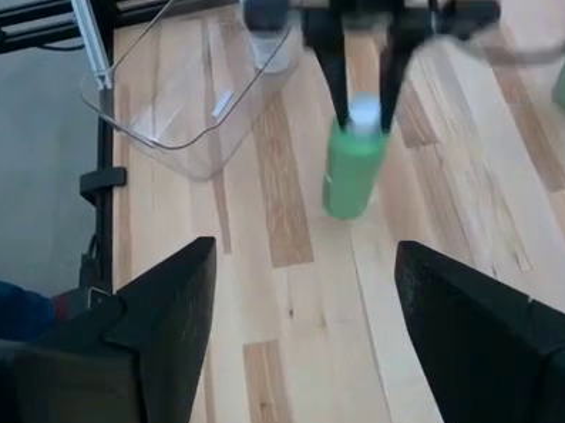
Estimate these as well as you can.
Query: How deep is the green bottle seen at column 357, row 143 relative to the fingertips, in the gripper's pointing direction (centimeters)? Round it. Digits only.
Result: 25
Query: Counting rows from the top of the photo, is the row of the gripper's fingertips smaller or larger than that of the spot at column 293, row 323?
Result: smaller
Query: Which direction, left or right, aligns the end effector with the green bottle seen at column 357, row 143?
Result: right
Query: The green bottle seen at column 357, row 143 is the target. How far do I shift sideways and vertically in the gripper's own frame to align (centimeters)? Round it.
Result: 6 right and 5 down
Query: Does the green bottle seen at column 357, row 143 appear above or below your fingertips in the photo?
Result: above
